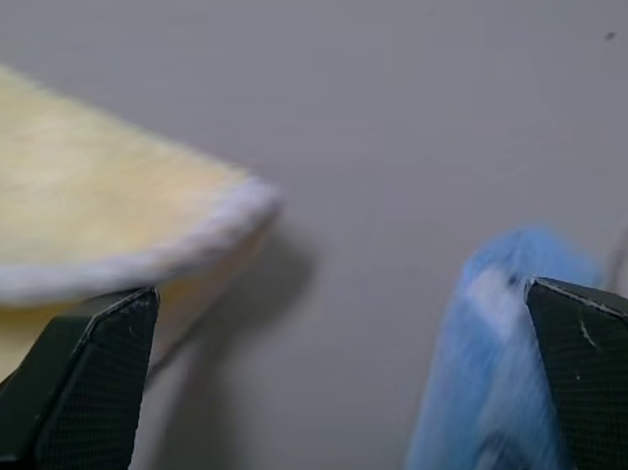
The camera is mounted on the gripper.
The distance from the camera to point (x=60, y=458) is 0.060 m.
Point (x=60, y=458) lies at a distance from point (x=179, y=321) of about 0.063 m.
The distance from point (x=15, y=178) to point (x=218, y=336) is 0.060 m.
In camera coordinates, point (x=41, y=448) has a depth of 0.056 m.
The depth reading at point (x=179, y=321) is 0.122 m.
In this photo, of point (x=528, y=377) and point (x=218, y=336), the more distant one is point (x=218, y=336).
